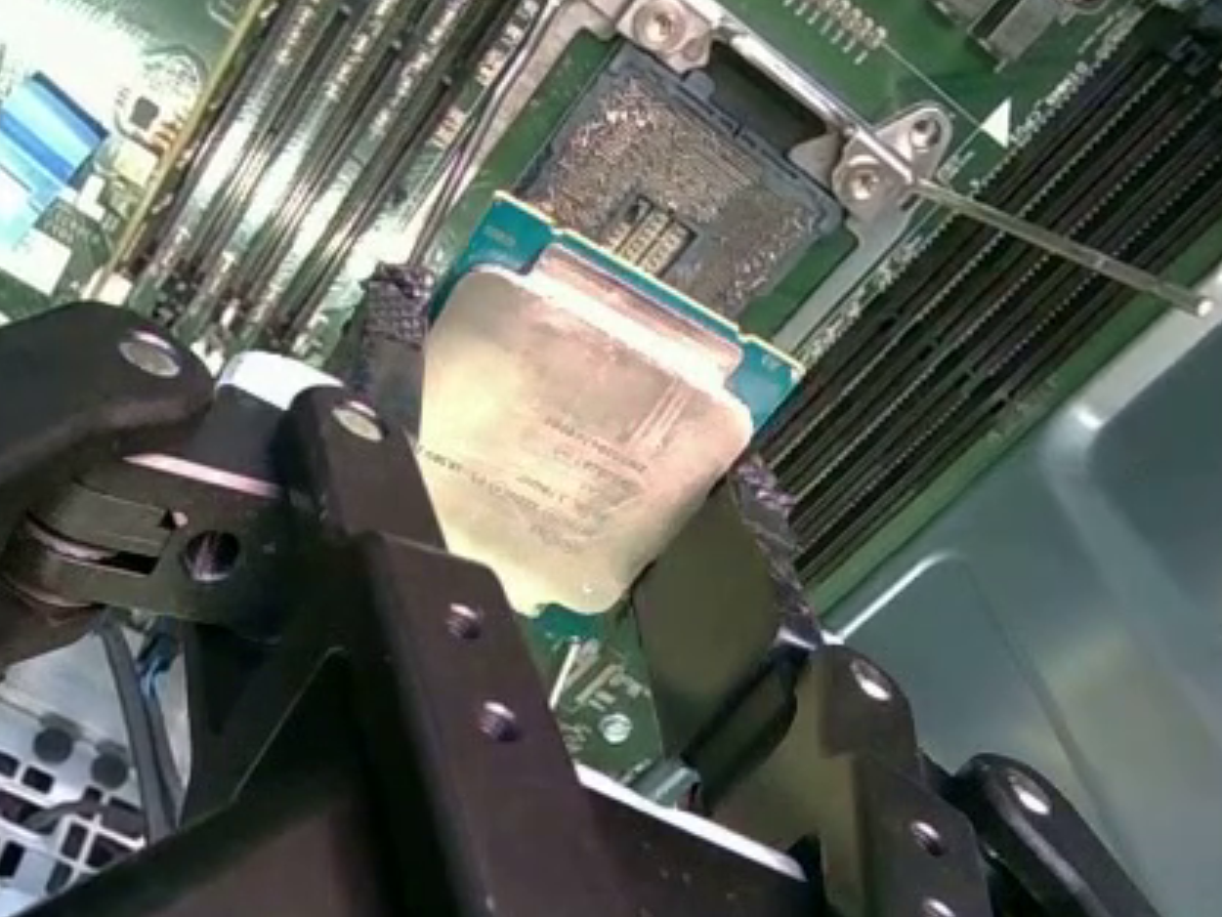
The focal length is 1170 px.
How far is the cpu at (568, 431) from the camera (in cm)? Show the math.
Real span ≈ 4.1 cm
Opposite edges: (424, 348), (695, 505)
Span in the image = sqrt((695 - 424)^2 + (505 - 348)^2) = 313 px
Depth = focal length * real span / span in the image = 1170 * 4.1 / 313 = 15.3 cm
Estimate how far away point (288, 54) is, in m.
0.20
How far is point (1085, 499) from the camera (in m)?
0.22
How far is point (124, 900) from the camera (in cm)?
6.2
